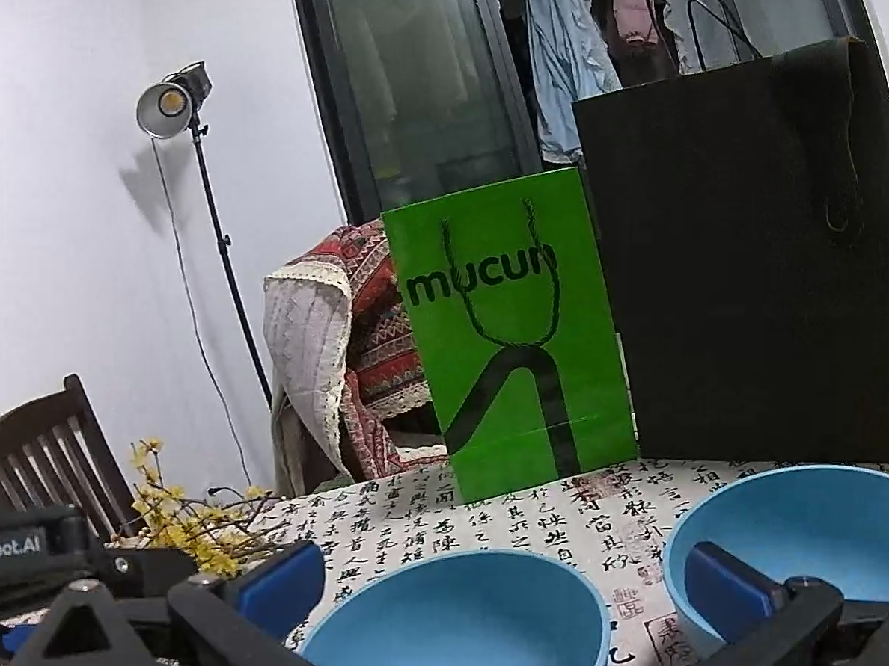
### width check, the green bag vs 30 cm: is it wider
Write 1 for yes and 0 for no.
0

### Longest side of the green bag — how long? Use cm.
27.3 cm

### How far away from the viewer does the green bag sit? Use cm.
46.1 cm

